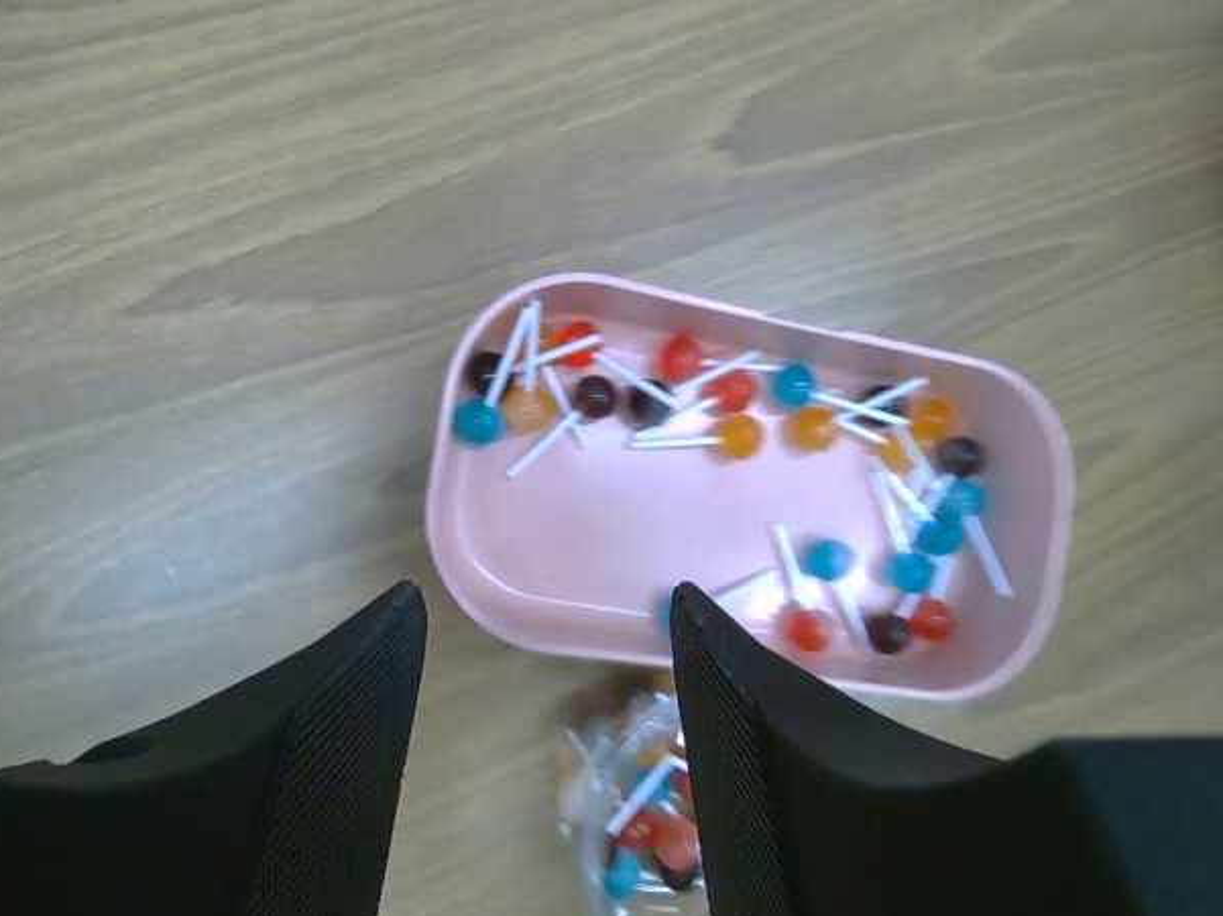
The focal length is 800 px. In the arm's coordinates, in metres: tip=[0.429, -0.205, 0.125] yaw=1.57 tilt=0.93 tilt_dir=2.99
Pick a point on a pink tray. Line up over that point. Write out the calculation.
Pink tray: pixel (564, 554)
Going straight down, the gripper lands at: (492, 571)
Offset right in the picture ≈ 0.023 m
Offset up in the picture ≈ 0.005 m
Picture right, in the arm's axes = (cos(yaw), sin(yaw)) = (cos(1.57), sin(1.57)) = (0.001, 1.000)
Picture up, in the arm's axes = (-sin(yaw), cos(yaw)) = (-1.000, 0.001)
Move = offset right × picture right + offset up × picture up = 0.023 × (0.001, 1.000) + 0.005 × (-1.000, 0.001) = (-0.005, 0.023) m
Goal = tip + move = (0.429, -0.205) + (-0.005, 0.023) = (0.424, -0.182) m
Length of the move = √((-0.005)² + 0.023²) = 0.024 m
Lined up before moving (within 0.02 m)? 0.024 ≥ 0.02, so no
